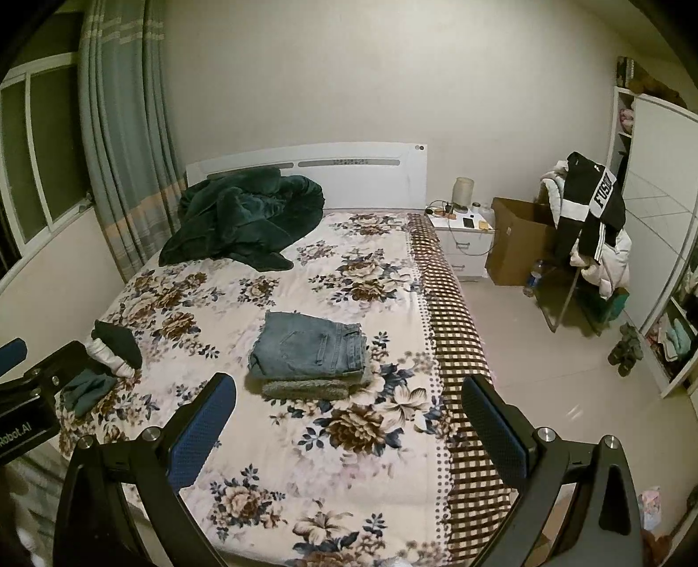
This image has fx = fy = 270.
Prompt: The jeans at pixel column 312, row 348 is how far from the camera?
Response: 0.76 meters.

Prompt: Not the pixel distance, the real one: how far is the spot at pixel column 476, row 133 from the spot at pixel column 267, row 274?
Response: 1.71 meters.

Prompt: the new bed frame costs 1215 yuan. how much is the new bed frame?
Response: the new bed frame is 1215 yuan.

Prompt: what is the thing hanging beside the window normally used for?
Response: it's a curtain, used to block light and give privacy.

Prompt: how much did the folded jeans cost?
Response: can't tell from the photo

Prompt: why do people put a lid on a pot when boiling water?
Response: it keeps the heat in so the water boils faster.

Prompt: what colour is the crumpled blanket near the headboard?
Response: dark green

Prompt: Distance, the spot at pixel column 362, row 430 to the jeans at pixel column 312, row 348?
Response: 0.27 meters.

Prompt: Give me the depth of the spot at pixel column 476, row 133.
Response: 1.60 meters.

